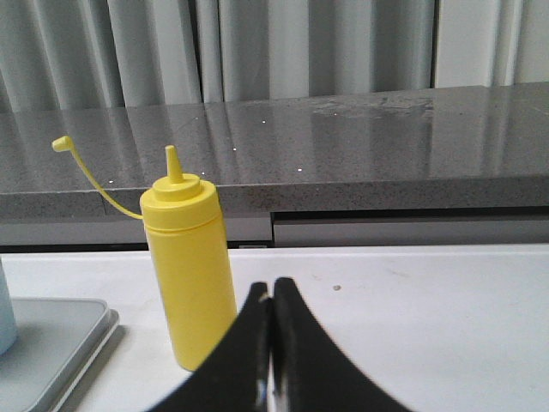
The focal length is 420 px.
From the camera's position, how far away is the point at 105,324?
413 mm

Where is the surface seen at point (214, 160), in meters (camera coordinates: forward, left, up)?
(0.648, 0.089, 0.054)

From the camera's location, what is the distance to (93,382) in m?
0.380

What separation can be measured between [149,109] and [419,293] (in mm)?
874

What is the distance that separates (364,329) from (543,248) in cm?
27.4

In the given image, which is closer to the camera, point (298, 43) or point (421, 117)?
point (421, 117)

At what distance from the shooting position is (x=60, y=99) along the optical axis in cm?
118.2

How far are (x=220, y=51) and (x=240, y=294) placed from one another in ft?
2.569

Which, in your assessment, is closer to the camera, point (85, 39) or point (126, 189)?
point (126, 189)

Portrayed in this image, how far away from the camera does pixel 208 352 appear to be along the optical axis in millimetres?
363

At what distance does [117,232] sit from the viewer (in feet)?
1.993

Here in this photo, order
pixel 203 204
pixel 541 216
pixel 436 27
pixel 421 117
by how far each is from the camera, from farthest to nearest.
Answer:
1. pixel 436 27
2. pixel 421 117
3. pixel 541 216
4. pixel 203 204

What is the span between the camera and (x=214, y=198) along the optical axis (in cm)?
33.8

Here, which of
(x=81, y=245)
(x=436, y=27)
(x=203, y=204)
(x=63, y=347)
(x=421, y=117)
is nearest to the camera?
(x=203, y=204)

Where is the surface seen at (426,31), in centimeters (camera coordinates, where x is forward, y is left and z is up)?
(101.9, -37.1, 39.4)

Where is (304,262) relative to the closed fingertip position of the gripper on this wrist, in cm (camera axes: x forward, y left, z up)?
(42.2, -3.8, -5.2)

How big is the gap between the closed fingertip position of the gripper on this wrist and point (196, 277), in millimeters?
227

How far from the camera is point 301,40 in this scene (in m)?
1.066

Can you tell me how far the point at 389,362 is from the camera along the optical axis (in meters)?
0.375

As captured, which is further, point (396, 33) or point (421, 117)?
point (396, 33)

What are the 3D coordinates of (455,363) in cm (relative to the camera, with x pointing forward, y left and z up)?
(36.7, -15.9, -14.4)

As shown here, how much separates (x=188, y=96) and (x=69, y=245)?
613 mm

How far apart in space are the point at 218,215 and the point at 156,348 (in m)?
0.166

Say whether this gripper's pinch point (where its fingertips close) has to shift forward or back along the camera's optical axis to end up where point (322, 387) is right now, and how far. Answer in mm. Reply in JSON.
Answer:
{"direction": "back", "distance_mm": 50}

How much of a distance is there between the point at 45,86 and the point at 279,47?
2.210 ft

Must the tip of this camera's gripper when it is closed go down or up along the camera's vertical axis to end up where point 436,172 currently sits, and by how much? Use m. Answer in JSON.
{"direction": "up", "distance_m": 0.062}

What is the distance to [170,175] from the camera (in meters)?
0.330
